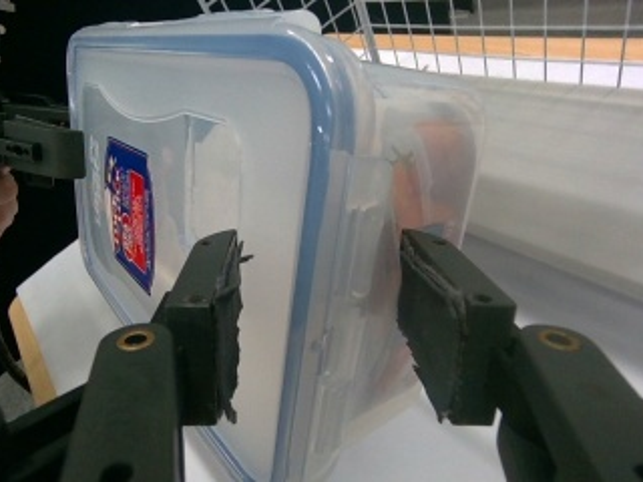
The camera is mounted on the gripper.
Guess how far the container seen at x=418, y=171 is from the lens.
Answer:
Roughly 0.101 meters.
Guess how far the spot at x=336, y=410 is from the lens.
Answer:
Roughly 0.100 meters.
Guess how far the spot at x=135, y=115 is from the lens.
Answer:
Roughly 0.170 meters.
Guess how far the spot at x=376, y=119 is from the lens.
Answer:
Roughly 0.083 meters.
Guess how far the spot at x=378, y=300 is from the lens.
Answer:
Roughly 0.099 meters.
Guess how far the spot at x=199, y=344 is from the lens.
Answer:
Roughly 0.067 meters.
